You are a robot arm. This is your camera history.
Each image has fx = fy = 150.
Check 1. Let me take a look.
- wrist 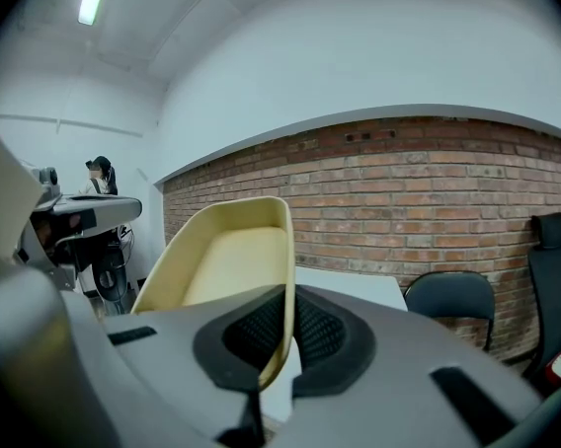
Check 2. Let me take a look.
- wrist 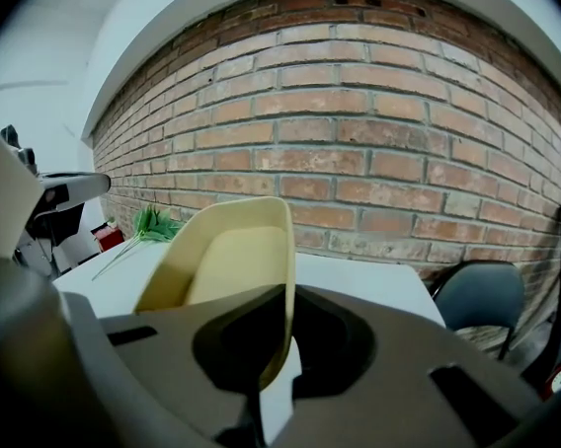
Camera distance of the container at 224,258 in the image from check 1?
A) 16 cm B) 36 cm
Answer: A) 16 cm
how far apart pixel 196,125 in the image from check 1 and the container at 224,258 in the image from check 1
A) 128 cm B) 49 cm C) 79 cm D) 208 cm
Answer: A) 128 cm
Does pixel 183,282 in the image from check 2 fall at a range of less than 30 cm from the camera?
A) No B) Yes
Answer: B) Yes
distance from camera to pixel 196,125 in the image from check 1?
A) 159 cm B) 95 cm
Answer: B) 95 cm
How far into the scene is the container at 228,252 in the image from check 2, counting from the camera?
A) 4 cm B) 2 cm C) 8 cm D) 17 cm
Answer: D) 17 cm
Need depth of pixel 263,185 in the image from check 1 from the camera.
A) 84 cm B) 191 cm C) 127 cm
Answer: A) 84 cm
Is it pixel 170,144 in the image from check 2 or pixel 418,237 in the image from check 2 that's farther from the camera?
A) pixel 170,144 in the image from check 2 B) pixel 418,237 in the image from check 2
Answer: A) pixel 170,144 in the image from check 2
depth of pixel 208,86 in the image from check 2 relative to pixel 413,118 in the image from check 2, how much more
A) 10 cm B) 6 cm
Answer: A) 10 cm
